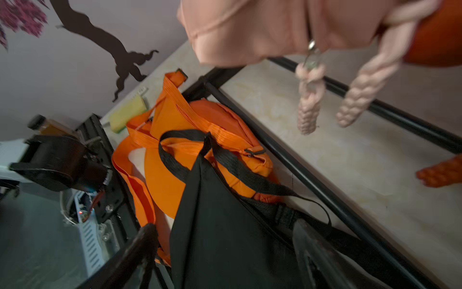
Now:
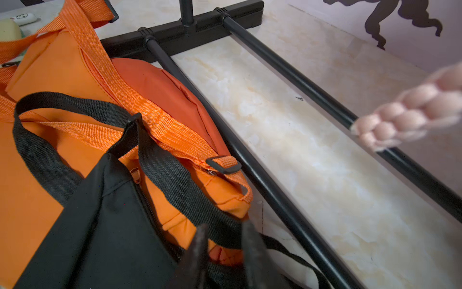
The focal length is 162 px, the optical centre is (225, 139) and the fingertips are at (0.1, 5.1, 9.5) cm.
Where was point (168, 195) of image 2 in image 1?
[229, 170]
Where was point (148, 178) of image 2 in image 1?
[219, 163]
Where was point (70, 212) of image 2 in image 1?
[188, 185]
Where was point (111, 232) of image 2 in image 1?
[207, 191]
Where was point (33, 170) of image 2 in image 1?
[168, 169]
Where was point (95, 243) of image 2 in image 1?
[202, 196]
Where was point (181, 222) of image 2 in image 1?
[237, 182]
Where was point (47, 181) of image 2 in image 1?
[175, 173]
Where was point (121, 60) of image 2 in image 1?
[194, 102]
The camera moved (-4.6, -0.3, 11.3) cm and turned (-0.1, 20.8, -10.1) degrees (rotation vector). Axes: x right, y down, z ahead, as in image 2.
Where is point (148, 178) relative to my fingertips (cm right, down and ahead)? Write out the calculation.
Match in image 1: (219, 163)
Lens distortion: small
Without the rotation = (219, 163) rotated by (0.1, -20.8, 10.1) degrees = (152, 158)
Shift in y = 158 - 178 = -20 px
Pixels from centre = 158 - 139 = 19 px
Depth = (focal length * move down - pixels from centre * move ahead) / shift = (162 * (-0.3) - 19 * 11.3) / (-20) = (-48.6 - 214.7) / (-20) = -263.3 / (-20) = 13.2 cm
Right of the camera: about -6.3 cm
Down from the camera: about 3.0 cm
From the fingertips = (right, down, depth) - fingertips = (-6.3, 3.0, 13.2) - (0.1, 5.1, 9.5) = (-6.4, -2.1, 3.7) cm
Would the fingertips close on that exact spot? no
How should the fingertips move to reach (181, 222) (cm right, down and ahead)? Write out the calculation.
Match in image 1: (237, 182)
Lens distortion: small
Without the rotation = (237, 182) rotated by (0.1, -20.8, 10.1) degrees = (169, 180)
Shift in y = 180 - 222 = -42 px
Pixels from centre = 180 - 139 = 41 px
Depth = (focal length * move down - pixels from centre * move ahead) / shift = (162 * (-0.3) - 41 * 11.3) / (-42) = (-48.6 - 463.3) / (-42) = -511.9 / (-42) = 12.2 cm
Right of the camera: about -3.3 cm
Down from the camera: about 5.8 cm
From the fingertips = (right, down, depth) - fingertips = (-3.3, 5.8, 12.2) - (0.1, 5.1, 9.5) = (-3.4, 0.7, 2.7) cm
Would the fingertips close on that exact spot? no
